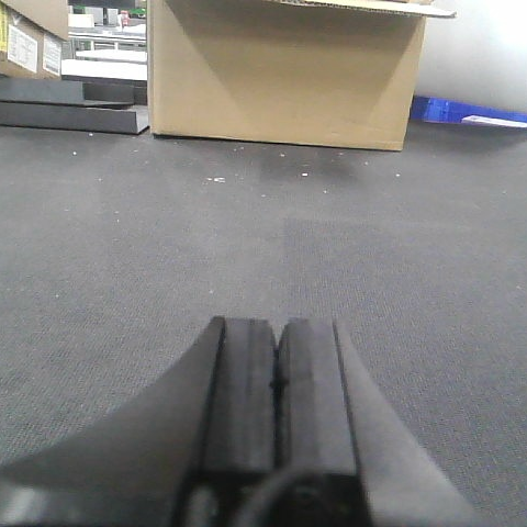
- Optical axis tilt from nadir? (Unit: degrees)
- approximately 65°
